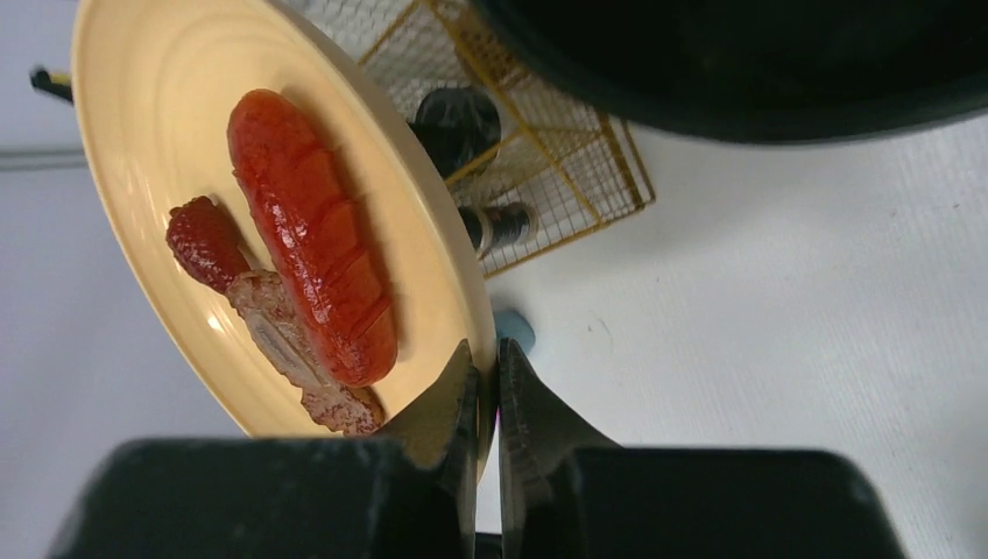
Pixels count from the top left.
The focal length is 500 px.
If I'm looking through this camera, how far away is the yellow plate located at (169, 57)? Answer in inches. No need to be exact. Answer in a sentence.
From where the picture was taken, the yellow plate located at (169, 57) is about 6in away.
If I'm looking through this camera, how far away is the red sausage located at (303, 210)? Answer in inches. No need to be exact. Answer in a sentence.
From where the picture was taken, the red sausage located at (303, 210) is about 5in away.
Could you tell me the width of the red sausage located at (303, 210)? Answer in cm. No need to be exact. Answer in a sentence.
The breadth of the red sausage located at (303, 210) is about 3cm.
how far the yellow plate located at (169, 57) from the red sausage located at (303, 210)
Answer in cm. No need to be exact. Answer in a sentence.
The red sausage located at (303, 210) lies at a distance from the yellow plate located at (169, 57) of about 8cm.
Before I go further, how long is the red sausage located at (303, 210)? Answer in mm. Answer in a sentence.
Measured along its longest side, the red sausage located at (303, 210) is about 92mm.
